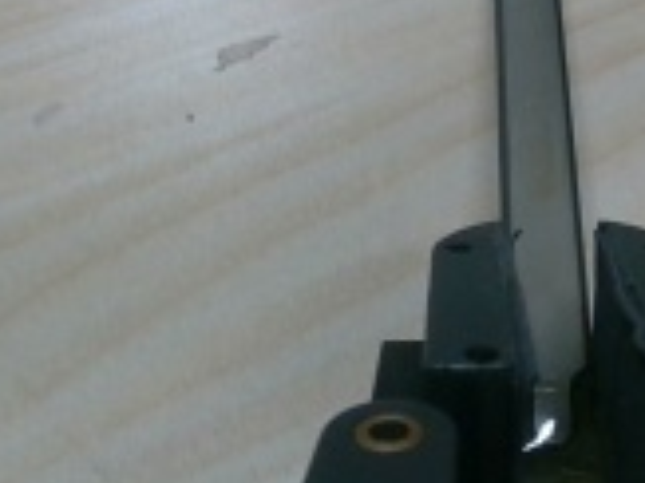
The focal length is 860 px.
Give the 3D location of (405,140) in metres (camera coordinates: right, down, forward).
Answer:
(0.013, -0.016, 0.135)

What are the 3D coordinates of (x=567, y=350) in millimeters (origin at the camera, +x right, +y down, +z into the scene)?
(27, 12, 91)

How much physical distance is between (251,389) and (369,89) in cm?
5.3

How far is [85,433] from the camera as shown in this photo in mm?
117

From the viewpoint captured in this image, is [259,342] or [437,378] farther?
[259,342]

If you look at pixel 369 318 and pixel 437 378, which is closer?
pixel 437 378

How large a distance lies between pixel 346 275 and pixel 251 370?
0.019 metres

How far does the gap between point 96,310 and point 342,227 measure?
0.117 ft

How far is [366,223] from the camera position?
0.419 ft

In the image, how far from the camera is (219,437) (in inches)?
4.50

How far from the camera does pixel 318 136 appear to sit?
137 mm

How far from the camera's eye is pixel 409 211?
128mm

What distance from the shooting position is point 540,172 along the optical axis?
10.8cm

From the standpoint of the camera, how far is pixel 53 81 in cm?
14.9

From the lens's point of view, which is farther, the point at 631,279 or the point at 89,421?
the point at 89,421

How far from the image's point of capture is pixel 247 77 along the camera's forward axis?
0.145 meters

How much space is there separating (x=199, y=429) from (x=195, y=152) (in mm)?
45
